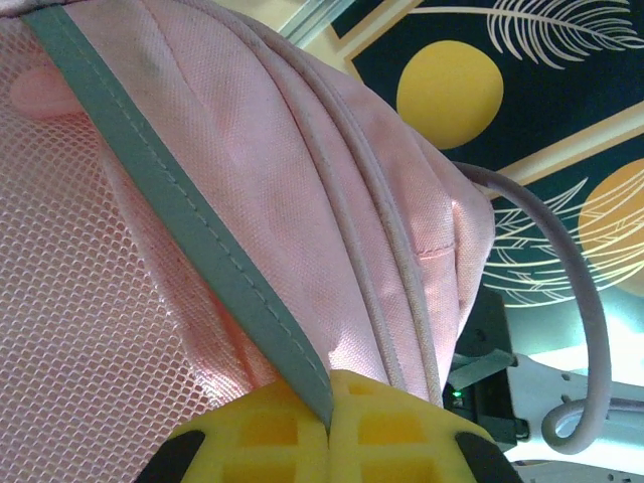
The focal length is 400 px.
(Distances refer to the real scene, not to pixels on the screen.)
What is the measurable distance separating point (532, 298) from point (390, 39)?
1.745 feet

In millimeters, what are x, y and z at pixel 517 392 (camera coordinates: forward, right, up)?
(257, 129, -97)

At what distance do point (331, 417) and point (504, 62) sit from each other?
0.708 meters

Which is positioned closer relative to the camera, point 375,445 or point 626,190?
point 375,445

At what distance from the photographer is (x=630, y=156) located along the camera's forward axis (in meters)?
0.588

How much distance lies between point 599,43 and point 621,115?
0.352ft

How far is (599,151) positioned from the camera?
60.6 centimetres

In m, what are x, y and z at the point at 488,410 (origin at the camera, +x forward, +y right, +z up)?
(0.254, 0.108, -0.107)

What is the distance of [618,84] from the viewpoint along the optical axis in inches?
22.36

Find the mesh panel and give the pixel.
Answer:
(90, 301)

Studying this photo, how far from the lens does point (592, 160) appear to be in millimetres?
614

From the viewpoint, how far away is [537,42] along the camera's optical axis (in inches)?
23.63

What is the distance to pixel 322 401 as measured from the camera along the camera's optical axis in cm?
7.2

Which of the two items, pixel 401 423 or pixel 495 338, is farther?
pixel 495 338

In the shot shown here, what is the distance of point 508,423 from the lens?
24.4 centimetres

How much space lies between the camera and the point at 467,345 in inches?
7.46

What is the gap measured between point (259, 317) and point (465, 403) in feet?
0.729

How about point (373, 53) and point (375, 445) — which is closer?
point (375, 445)
